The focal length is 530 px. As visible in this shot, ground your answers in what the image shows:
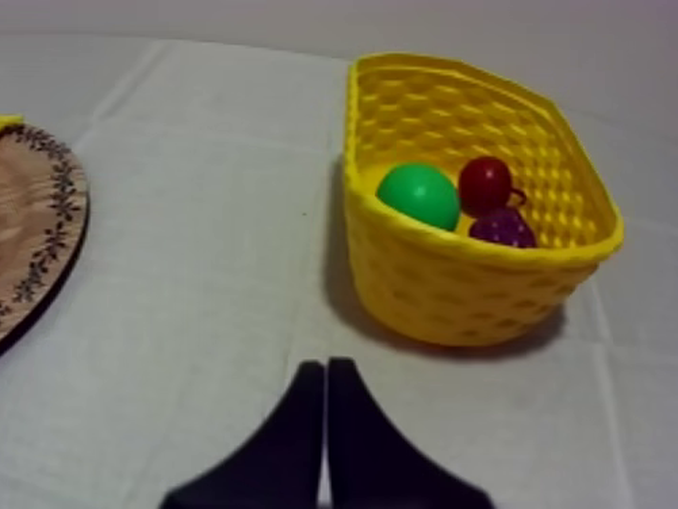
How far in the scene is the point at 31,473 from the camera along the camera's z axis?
0.753ft

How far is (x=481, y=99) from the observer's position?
0.420 meters

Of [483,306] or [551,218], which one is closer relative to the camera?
[483,306]

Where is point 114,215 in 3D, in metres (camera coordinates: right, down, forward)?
(-0.170, -0.029, 0.373)

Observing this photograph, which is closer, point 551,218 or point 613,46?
point 551,218

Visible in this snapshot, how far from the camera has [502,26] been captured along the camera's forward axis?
568 millimetres

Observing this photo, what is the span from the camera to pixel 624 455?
0.948ft

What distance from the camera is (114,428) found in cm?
26.0

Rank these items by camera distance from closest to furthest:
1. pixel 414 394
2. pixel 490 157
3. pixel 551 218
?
pixel 414 394
pixel 551 218
pixel 490 157

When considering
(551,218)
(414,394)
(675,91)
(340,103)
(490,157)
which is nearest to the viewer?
(414,394)

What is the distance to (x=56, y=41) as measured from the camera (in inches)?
22.43

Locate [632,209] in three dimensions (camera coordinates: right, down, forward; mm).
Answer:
(307, -48, 489)

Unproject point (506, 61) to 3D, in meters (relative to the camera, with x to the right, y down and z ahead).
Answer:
(0.207, -0.239, 0.598)

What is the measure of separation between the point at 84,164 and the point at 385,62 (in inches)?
10.39

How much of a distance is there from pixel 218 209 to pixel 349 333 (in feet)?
0.473

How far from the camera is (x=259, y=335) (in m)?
0.320

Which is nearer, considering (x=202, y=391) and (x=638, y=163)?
(x=202, y=391)

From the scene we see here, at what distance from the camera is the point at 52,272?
0.314 meters

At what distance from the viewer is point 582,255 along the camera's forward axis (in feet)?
0.862

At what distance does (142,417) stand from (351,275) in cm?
17.1

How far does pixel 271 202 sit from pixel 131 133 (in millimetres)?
159

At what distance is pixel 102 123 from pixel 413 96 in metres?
0.288

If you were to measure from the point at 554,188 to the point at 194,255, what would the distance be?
0.891 feet
